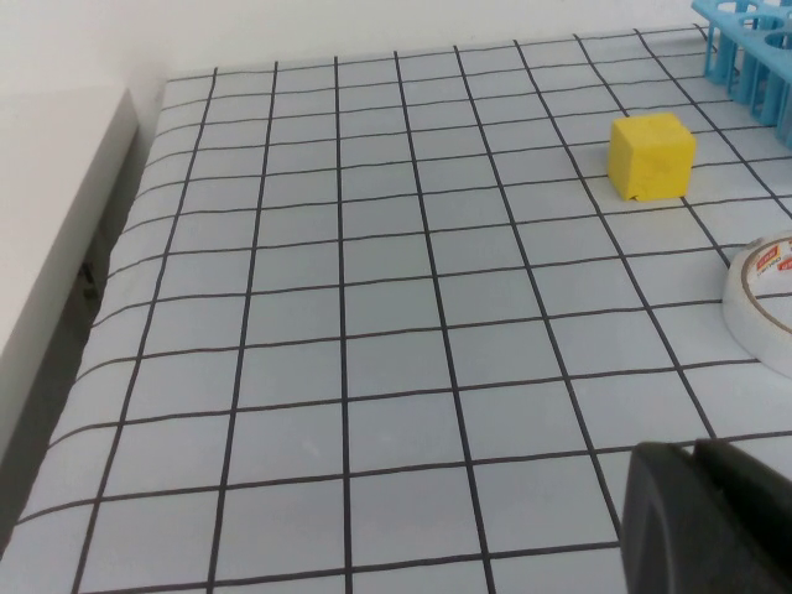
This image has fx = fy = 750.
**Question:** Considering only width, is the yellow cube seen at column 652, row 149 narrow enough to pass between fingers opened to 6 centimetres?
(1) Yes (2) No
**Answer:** 1

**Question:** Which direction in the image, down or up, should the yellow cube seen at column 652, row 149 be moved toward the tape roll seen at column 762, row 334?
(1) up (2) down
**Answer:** 2

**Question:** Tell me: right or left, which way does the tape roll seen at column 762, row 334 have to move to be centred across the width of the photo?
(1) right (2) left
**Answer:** 2

